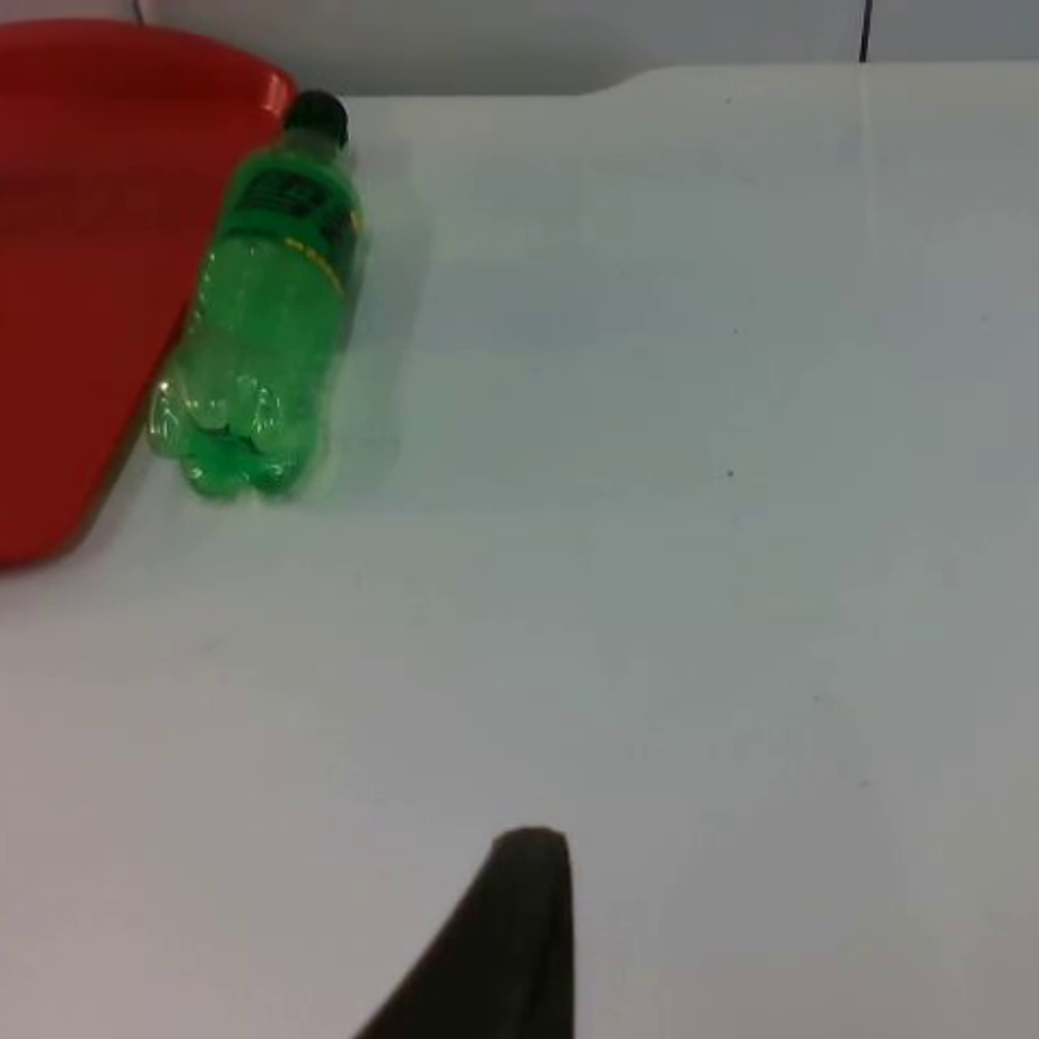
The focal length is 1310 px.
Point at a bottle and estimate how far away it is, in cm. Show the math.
Location: (237, 401)
Opposite edges: (199, 278), (344, 314)
Apparent span = √((344 - 199)² + (314 - 278)²) = 149 px
Physical span ≈ 6.0 cm
Depth = focal length · physical span / apparent span = 1310 · 6.0 / 149 = 52.8 cm
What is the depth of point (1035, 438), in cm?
54.3
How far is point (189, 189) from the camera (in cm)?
67.2
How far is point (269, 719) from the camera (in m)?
0.466
